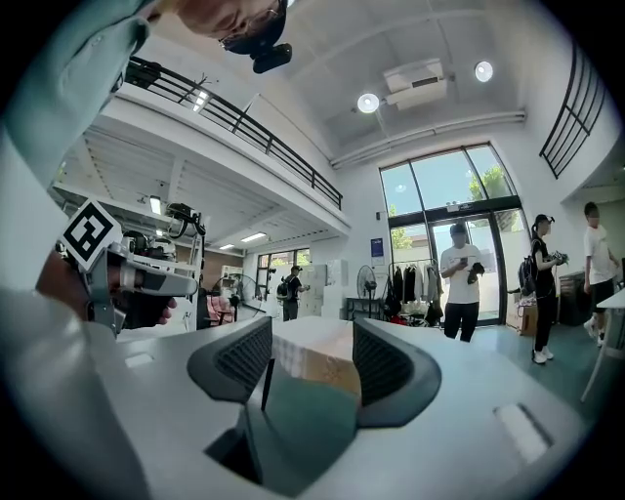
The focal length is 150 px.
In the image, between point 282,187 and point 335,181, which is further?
point 335,181

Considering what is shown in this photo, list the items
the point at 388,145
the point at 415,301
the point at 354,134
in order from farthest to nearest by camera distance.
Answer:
the point at 354,134 → the point at 388,145 → the point at 415,301

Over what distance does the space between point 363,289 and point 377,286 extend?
0.323 m

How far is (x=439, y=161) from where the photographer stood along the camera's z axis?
9.405 feet

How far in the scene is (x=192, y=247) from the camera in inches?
62.62

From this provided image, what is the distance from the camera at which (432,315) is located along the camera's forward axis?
2313mm

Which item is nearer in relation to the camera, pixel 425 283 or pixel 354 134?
pixel 425 283

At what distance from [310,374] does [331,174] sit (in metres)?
4.640

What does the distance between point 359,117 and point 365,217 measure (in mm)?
3024

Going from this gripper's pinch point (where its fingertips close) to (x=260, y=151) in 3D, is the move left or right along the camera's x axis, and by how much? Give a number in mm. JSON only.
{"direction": "left", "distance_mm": 749}

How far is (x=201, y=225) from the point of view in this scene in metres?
1.342

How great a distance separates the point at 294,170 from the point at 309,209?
0.973 metres

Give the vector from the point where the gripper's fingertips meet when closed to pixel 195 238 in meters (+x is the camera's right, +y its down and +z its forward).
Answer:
(-1.490, -0.151, 1.475)

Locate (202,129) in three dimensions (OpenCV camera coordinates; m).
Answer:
(-1.319, -1.398, 1.219)

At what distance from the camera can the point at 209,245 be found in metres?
5.630

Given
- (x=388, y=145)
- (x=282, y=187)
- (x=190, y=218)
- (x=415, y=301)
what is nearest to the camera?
(x=190, y=218)

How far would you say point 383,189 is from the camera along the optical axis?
3610 mm

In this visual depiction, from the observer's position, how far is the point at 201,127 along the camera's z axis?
1.190 m

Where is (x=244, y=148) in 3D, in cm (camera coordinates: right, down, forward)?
(-91.2, -129.8, 164.0)

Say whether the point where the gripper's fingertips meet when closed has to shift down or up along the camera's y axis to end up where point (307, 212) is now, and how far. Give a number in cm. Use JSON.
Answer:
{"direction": "up", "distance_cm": 68.6}

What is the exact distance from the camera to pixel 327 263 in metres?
3.761

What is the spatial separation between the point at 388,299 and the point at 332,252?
1909 millimetres

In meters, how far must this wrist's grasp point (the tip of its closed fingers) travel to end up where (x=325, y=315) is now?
3.571

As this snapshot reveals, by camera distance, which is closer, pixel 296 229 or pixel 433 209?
pixel 433 209

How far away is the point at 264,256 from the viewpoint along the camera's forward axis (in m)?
6.341

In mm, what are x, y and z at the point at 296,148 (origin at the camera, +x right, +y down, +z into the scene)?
(-405, -2338, 3134)

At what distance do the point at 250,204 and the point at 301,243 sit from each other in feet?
7.530
